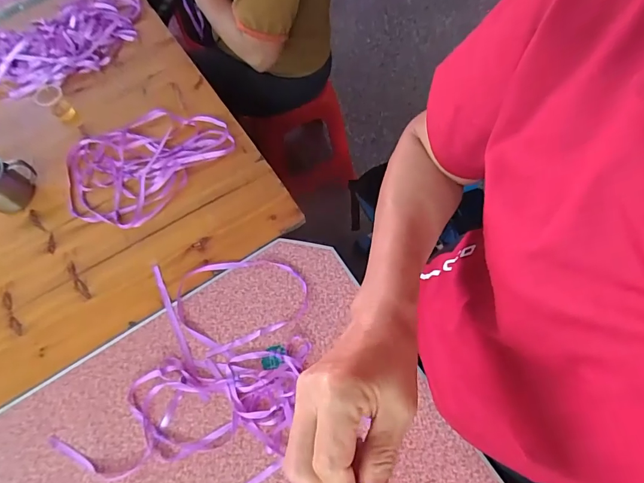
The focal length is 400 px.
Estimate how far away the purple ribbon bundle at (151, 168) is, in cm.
77.5
